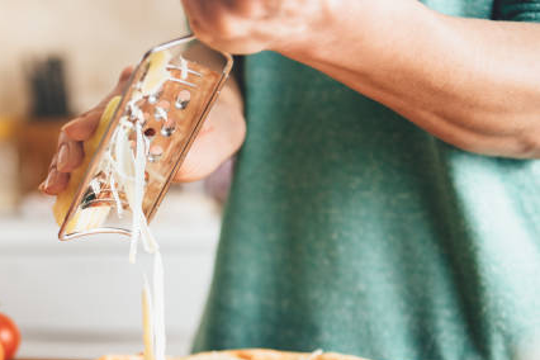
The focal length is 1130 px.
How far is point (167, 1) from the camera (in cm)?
167.5
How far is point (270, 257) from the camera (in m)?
0.87
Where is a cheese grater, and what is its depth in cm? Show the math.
Position in the image: (157, 124)
Edge pixels: (69, 238), (205, 46)
Size in the image = √((205 - 69)² + (238 - 46)²) = 235 px
True size ≈ 13.0 cm
Distance = focal length · true size / size in the image = 1130 · 13.0 / 235 = 62.5 cm
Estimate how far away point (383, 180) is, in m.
0.82
